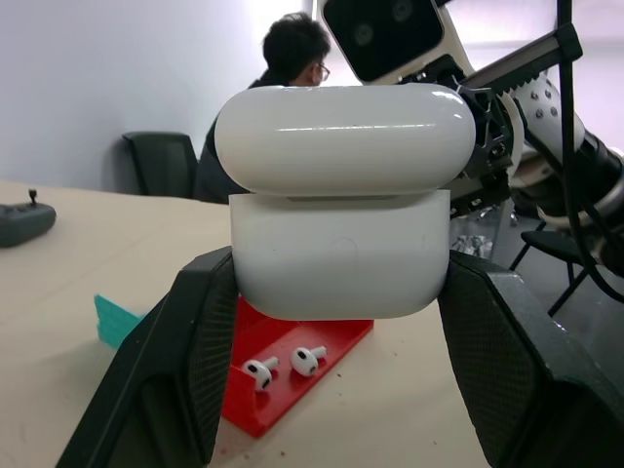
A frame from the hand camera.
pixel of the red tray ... column 335, row 337
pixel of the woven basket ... not in this picture
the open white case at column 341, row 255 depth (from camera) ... 8.4 cm
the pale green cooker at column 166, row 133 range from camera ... not in this picture
